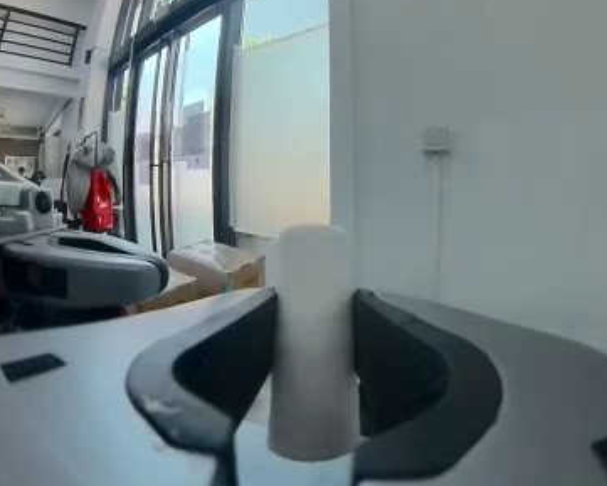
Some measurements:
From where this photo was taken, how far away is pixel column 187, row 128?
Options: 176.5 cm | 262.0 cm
176.5 cm
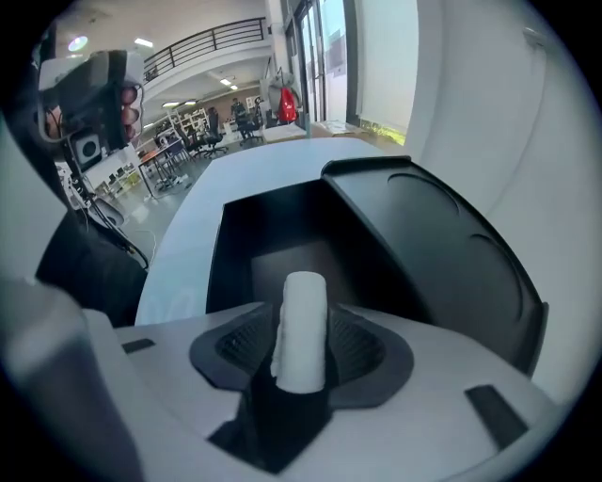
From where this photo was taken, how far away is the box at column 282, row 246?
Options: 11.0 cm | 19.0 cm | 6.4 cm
19.0 cm
